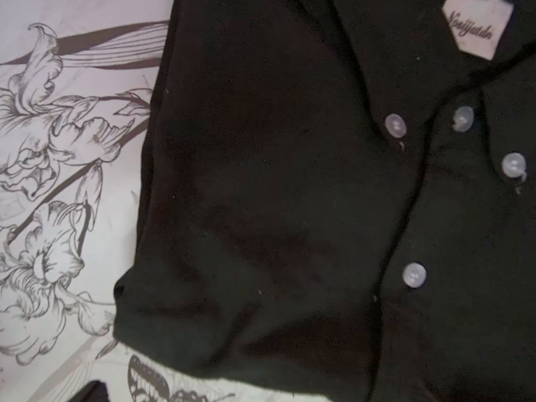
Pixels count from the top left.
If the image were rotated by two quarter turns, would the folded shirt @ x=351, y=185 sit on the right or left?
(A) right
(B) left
B
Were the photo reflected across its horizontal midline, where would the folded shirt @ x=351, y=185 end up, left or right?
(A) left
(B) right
B
